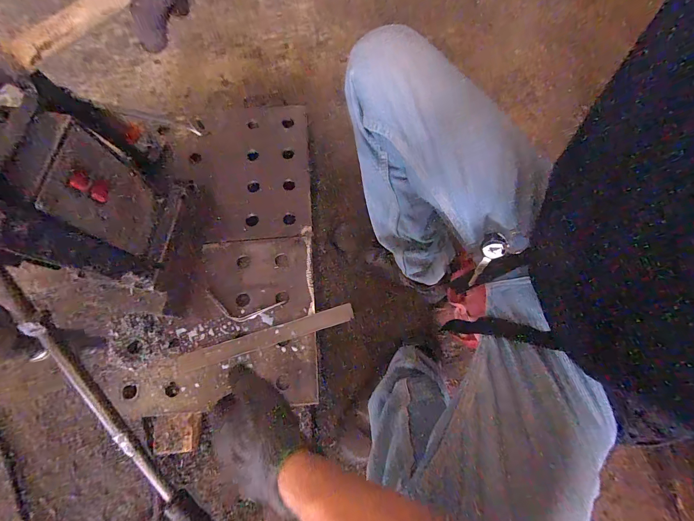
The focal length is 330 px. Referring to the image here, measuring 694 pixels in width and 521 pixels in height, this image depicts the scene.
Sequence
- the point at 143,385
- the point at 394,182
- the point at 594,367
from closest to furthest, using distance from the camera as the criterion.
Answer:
1. the point at 594,367
2. the point at 394,182
3. the point at 143,385

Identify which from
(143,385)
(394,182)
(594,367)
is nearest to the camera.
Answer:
(594,367)

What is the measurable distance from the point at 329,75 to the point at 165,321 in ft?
1.709

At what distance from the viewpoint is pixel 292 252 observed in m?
0.636

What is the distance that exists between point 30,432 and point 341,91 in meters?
0.867

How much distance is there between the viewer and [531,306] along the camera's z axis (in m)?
0.381

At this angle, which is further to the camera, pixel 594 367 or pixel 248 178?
pixel 248 178

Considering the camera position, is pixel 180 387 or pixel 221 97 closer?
pixel 221 97

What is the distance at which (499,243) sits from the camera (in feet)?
1.340

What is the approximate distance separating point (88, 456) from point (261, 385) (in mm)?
377

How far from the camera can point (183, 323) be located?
1.948ft

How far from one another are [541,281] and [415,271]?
22.6 cm

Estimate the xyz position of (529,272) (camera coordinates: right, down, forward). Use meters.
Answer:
(0.218, 0.014, 0.390)

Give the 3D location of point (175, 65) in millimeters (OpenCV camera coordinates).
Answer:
(-238, -269, 451)

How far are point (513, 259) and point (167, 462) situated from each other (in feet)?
2.231

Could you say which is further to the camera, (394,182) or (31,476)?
(31,476)

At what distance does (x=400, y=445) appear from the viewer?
383 millimetres

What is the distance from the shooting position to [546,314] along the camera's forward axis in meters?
0.367

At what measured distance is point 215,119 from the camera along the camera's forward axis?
54.2 centimetres

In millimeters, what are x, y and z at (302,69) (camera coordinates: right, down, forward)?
(-74, -313, 535)

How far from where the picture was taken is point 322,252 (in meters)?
0.639

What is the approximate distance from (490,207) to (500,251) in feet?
0.186

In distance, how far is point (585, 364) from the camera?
32.1 cm
